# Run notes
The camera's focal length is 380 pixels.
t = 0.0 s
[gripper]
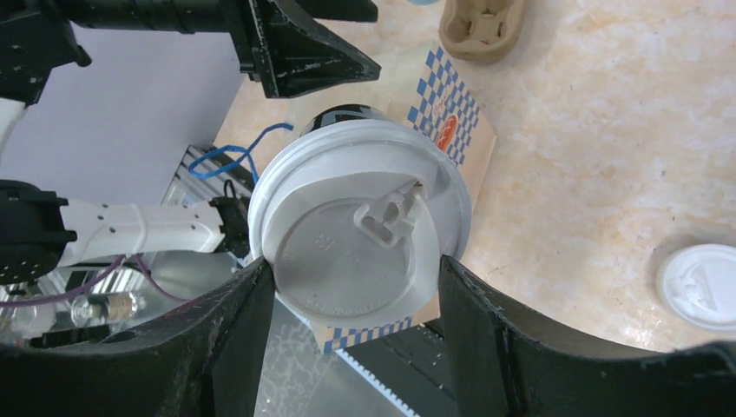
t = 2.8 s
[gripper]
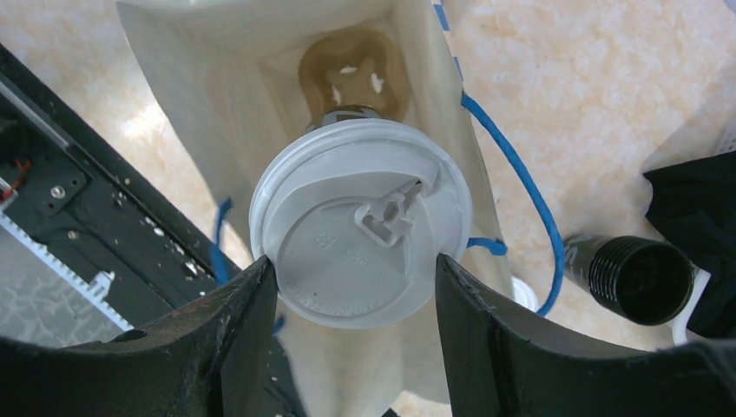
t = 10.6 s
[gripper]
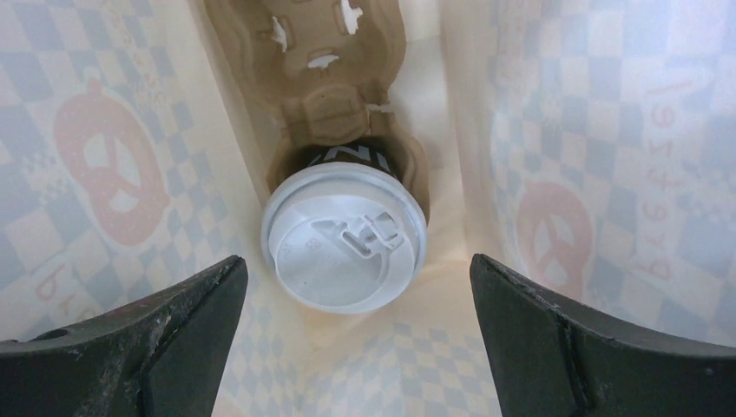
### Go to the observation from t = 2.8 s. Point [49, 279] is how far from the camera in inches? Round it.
about 18 inches

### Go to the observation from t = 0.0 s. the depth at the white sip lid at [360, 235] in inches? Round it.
about 5 inches

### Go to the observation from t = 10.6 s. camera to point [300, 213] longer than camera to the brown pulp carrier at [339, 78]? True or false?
false

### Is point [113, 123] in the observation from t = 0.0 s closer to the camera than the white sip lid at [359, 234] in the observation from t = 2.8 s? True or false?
false

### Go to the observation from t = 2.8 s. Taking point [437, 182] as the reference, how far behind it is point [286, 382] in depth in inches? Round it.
about 14 inches

